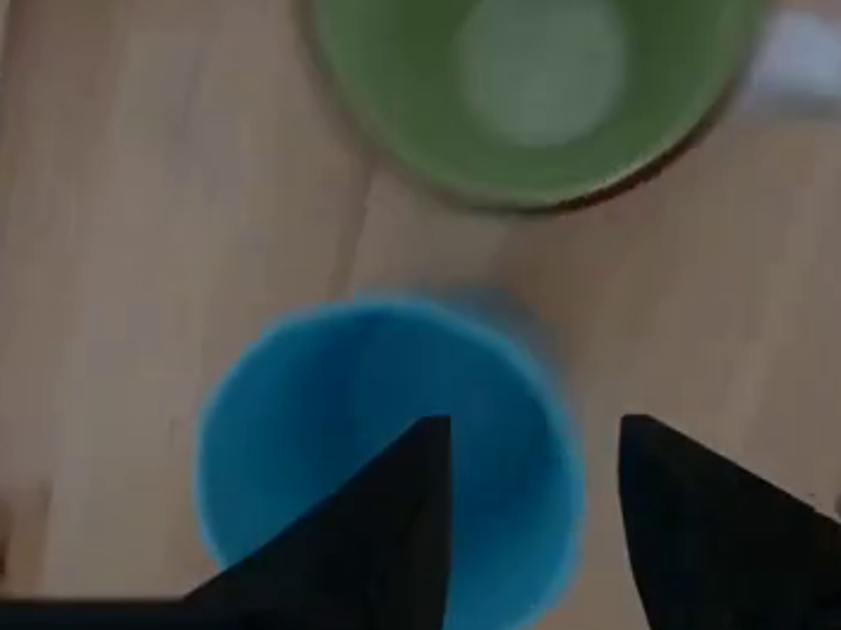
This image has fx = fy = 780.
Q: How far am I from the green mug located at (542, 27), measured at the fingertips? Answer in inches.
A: approx. 7.0in
